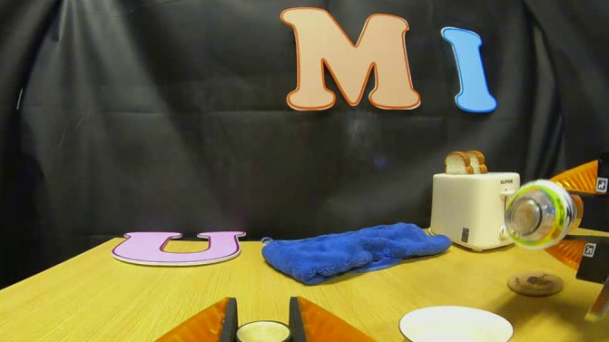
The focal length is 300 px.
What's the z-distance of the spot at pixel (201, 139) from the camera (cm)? Approx. 65.7 cm.
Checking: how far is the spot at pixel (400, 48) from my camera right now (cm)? Approx. 69.0 cm.
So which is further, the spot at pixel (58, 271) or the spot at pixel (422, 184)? The spot at pixel (422, 184).
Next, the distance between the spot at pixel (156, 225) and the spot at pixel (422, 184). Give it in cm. Approx. 69.2 cm.
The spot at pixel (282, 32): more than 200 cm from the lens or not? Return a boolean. False
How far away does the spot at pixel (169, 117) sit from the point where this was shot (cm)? Approx. 63.8 cm.
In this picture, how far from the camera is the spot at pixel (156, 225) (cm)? Approx. 64.1 cm.
